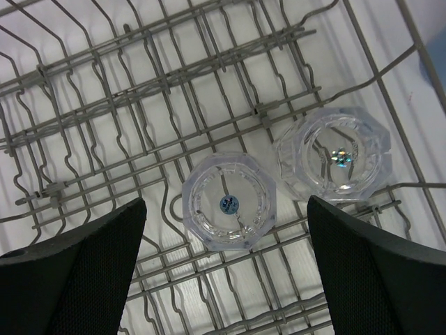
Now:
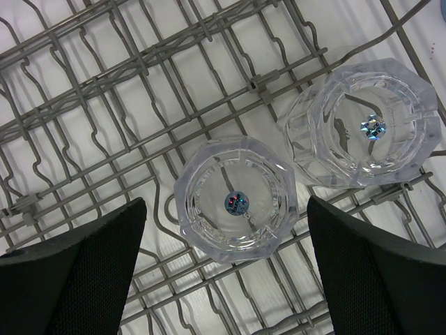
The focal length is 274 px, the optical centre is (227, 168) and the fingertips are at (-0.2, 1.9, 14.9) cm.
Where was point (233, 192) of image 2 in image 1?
[228, 195]
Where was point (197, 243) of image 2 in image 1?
[196, 232]
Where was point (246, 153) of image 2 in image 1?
[240, 166]
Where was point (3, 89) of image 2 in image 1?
[49, 93]
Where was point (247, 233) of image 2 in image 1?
[235, 229]
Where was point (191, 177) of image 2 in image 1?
[196, 180]
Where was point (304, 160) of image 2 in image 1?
[289, 177]
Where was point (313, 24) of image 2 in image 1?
[311, 66]
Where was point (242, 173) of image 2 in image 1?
[236, 181]
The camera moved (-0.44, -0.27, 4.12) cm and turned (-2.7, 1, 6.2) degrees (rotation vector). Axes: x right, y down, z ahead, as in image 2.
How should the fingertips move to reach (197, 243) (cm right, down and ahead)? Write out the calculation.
Match in image 1: (196, 232)
Lens distortion: small
With the camera's turn undone = (196, 232) rotated by (2.7, -1, -6.2) degrees = (198, 222)
Disparity in y = 222 − 243 = -21 px
Pixels from centre = 222 − 168 = 54 px
Depth = (focal length × move down − pixels from centre × move ahead) / disparity = (274 × (-0.27) − 54 × 4.12) / (-21) = (-73.98 − 222.48) / (-21) = -296.46 / (-21) = 14.1 cm
Right of the camera = (x − centre x) × depth / focal length = (197 − 227) × 14.1 / 274 = -1.5 cm
Down from the camera = (y − centre y) × depth / focal length = (243 − 168) × 14.1 / 274 = 3.9 cm
Offset = (right, down, depth) − fingertips = (-1.5, 3.9, 14.1) − (-0.2, 1.9, 14.9) = (-1.3, 2.0, -0.8) cm
Between the fingers? yes
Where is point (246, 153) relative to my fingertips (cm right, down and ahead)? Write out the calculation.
Match in image 1: (240, 166)
Lens distortion: small, but there's too little parallax to triangulate reliably
Depth by eye ≈ 14.0 cm
Right of the camera = (x − centre x) × depth / focal length = (246 − 227) × 14.0 / 274 = 1.0 cm
Down from the camera = (y − centre y) × depth / focal length = (153 − 168) × 14.0 / 274 = -0.8 cm
Offset = (right, down, depth) − fingertips = (1.0, -0.8, 14.0) − (-0.2, 1.9, 14.9) = (1.2, -2.7, -0.9) cm
Between the fingers? no
